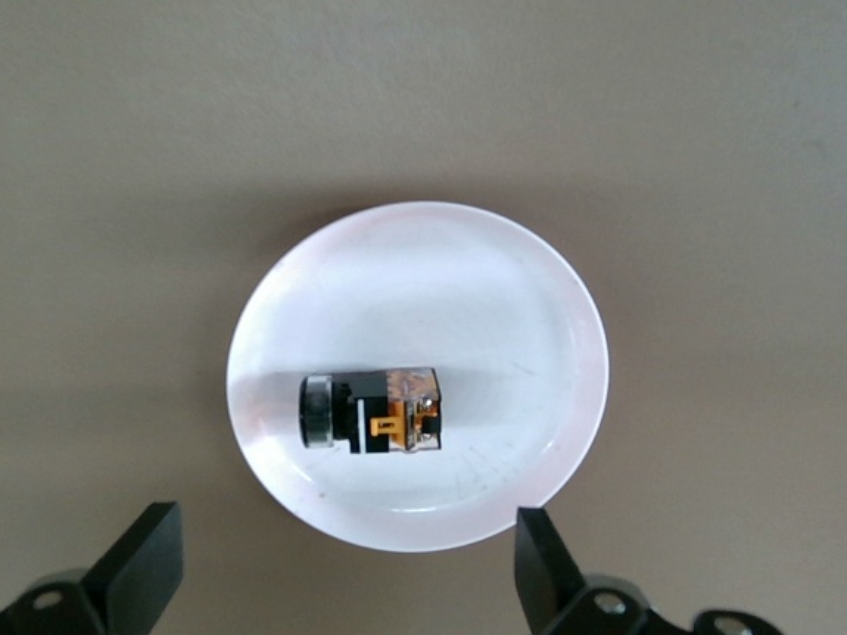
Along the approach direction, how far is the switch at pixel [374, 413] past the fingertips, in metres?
0.097 metres
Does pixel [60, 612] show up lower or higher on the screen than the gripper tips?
lower
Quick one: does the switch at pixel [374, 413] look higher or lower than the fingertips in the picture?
higher
